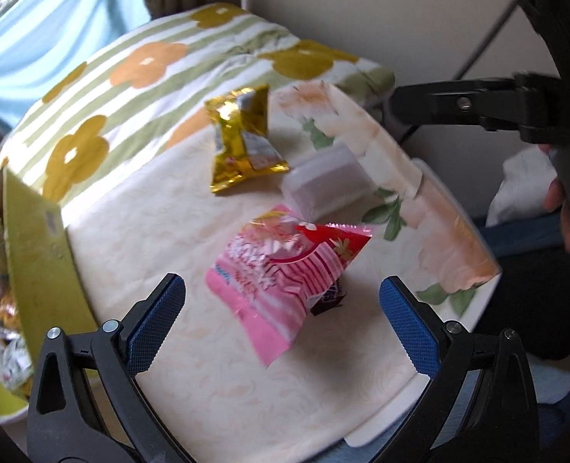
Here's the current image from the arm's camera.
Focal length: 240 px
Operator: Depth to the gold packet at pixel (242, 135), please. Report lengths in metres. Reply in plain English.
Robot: Estimated at 0.22 meters.
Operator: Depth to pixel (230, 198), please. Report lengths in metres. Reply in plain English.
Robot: Estimated at 0.25 meters.
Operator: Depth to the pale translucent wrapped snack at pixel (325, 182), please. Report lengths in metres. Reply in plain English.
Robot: Estimated at 0.22 meters.
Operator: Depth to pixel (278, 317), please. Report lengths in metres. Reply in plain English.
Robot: Estimated at 0.14 meters.
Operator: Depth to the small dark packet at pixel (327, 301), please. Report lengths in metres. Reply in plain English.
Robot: Estimated at 0.21 meters.
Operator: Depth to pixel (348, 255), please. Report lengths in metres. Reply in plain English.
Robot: Estimated at 0.17 meters.
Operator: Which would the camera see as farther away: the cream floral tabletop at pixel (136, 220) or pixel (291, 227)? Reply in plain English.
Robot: The cream floral tabletop at pixel (136, 220), by depth.
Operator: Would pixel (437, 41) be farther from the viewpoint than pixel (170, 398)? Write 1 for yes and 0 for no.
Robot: 1
